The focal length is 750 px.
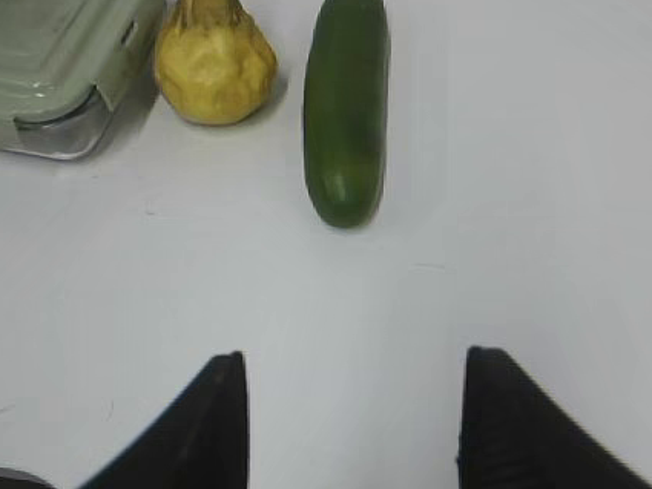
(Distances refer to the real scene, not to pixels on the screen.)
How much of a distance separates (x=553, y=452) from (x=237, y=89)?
351mm

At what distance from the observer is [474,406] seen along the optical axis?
10.8cm

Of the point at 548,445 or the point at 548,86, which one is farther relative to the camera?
the point at 548,86

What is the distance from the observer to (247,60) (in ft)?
1.347

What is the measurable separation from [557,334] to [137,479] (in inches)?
12.53

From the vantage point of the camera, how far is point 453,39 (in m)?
0.490

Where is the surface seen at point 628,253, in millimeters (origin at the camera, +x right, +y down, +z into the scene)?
(161, 5, 395)

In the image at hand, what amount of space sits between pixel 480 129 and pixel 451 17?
0.101 m

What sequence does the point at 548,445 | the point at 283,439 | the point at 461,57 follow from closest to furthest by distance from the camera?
1. the point at 548,445
2. the point at 283,439
3. the point at 461,57

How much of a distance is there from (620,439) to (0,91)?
0.341 metres

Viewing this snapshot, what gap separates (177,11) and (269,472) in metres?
0.243

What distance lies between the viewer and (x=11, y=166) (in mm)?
434

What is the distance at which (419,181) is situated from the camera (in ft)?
1.394

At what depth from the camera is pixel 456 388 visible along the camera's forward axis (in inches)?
13.96

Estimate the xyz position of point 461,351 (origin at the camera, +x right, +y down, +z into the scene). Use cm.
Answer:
(6.6, 5.3, 36.5)

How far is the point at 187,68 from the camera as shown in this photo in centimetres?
40.4

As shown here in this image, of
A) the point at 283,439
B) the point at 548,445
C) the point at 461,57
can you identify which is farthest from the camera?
the point at 461,57

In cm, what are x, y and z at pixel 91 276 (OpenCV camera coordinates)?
(-12.0, 1.7, 39.4)

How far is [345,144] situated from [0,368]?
0.650 ft

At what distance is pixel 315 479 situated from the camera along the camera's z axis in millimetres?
333

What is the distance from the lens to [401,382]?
357mm

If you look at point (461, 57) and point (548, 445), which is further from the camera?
point (461, 57)
